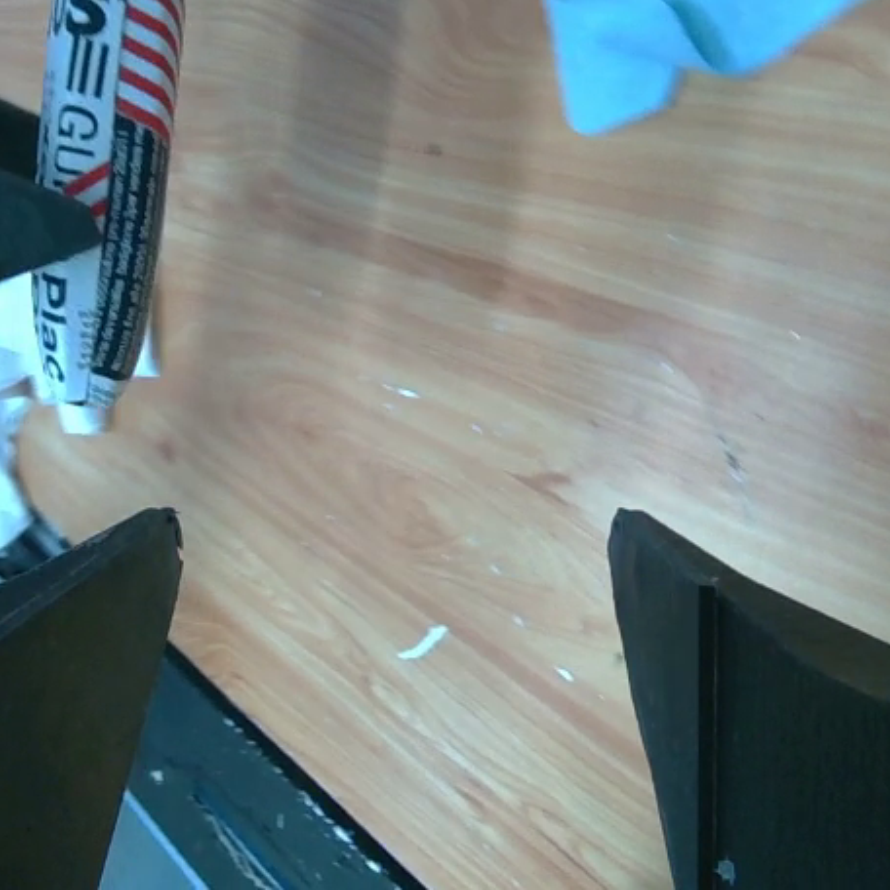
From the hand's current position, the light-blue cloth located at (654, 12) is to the right.
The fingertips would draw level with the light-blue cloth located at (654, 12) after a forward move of 17 cm.
